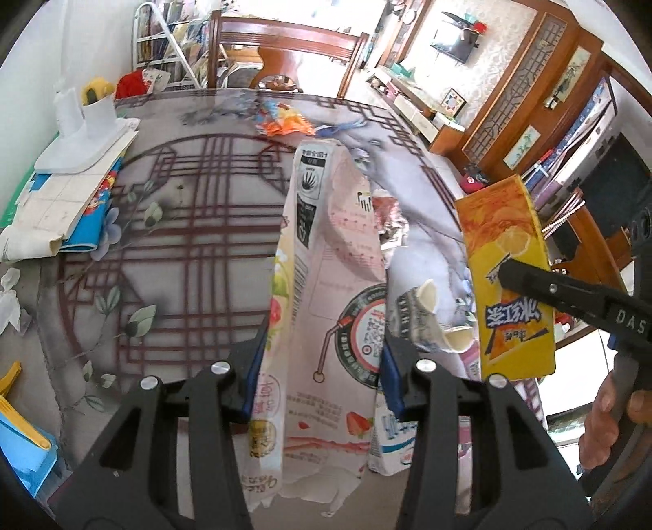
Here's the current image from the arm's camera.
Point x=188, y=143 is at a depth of 33.9 centimeters.
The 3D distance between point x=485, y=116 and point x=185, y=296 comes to 280.0 centimeters.
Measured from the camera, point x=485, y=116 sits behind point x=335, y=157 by 174.8 centimeters.
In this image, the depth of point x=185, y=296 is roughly 21.9 centimeters.
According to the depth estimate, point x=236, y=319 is 22.3 centimeters from the camera.
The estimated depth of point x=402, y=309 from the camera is 23.6 centimeters.
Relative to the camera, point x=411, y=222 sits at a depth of 37.0 centimeters.
